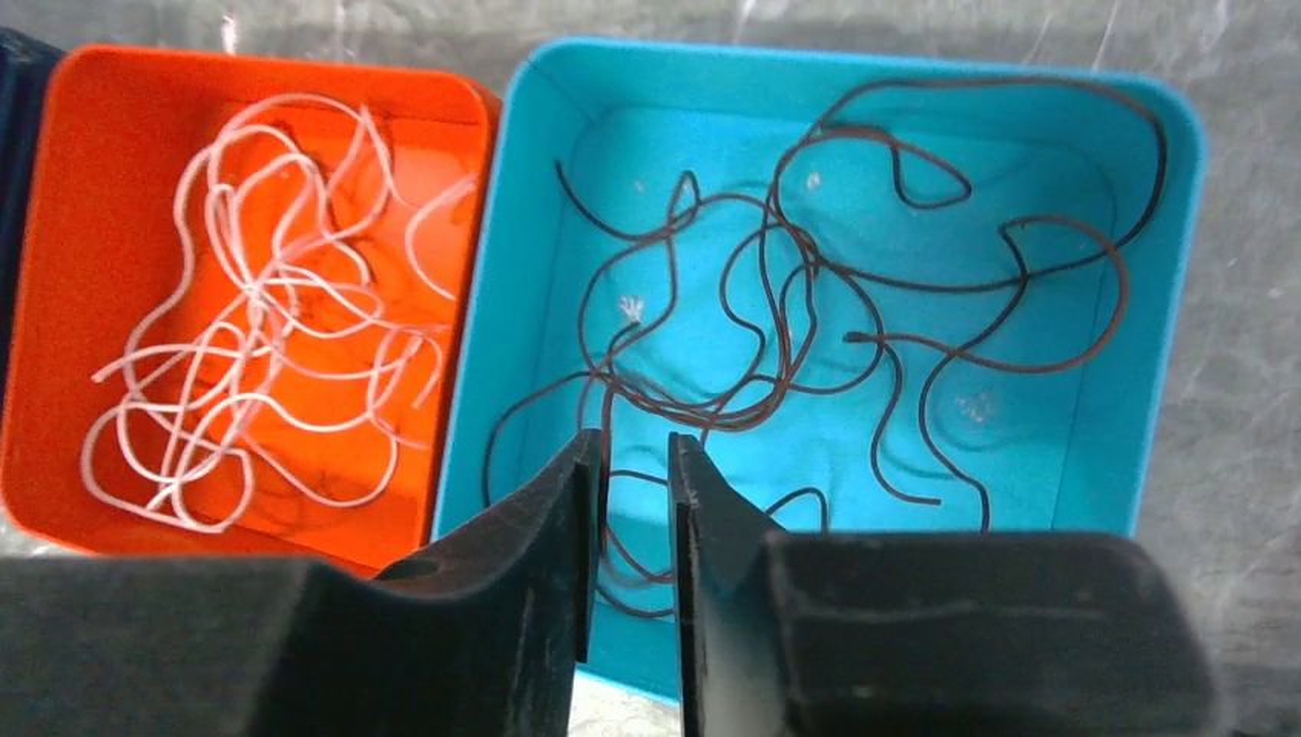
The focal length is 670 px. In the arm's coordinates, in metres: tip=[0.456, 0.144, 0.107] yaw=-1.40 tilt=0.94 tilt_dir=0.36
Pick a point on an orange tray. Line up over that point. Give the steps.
Orange tray: at (141, 103)
Going straight down, the gripper lands at: (711, 430)
Error right in the picture: about -0.224 m
Error up in the picture: about 0.130 m
Picture right, in the arm's axes = (cos(yaw), sin(yaw)) = (cos(-1.40), sin(-1.40)) = (0.170, -0.985)
Picture up, in the arm's axes = (-sin(yaw), cos(yaw)) = (0.985, 0.170)
Move = error right * picture right + error up * picture up = -0.224 * (0.170, -0.985) + 0.130 * (0.985, 0.170) = (0.090, 0.243) m
Goal = tip + move = (0.456, 0.144) + (0.090, 0.243) = (0.546, 0.387) m
Distance to move = sqrt(0.090^2 + 0.243^2) = 0.259 m
Lined up before moving (within 0.02 m)? 0.259 >= 0.02, so no
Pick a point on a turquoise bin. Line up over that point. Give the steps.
Turquoise bin: at (634, 111)
Going straight down, the gripper lands at: (711, 430)
Error right in the picture: about -0.026 m
Error up in the picture: about 0.117 m
Picture right, in the arm's axes = (cos(yaw), sin(yaw)) = (cos(-1.40), sin(-1.40)) = (0.170, -0.985)
Picture up, in the arm's axes = (-sin(yaw), cos(yaw)) = (0.985, 0.170)
Move = error right * picture right + error up * picture up = -0.026 * (0.170, -0.985) + 0.117 * (0.985, 0.170) = (0.111, 0.045) m
Goal = tip + move = (0.456, 0.144) + (0.111, 0.045) = (0.567, 0.189) m
Distance to move = sqrt(0.111^2 + 0.045^2) = 0.120 m
Lined up before moving (within 0.02 m)? 0.120 >= 0.02, so no
